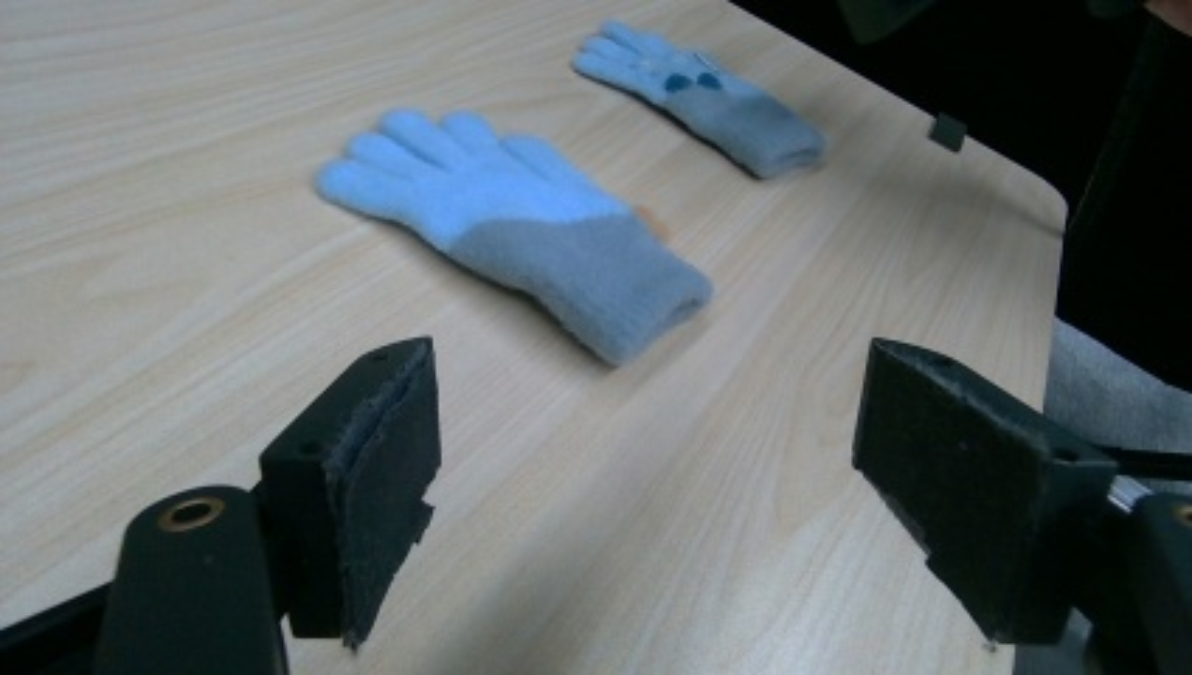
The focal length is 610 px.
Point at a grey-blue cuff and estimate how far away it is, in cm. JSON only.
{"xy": [619, 288], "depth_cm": 18.5}
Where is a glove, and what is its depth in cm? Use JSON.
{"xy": [490, 195], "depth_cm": 20.8}
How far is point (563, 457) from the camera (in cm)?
16.5
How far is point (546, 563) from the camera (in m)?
0.145
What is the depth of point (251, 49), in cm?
24.2
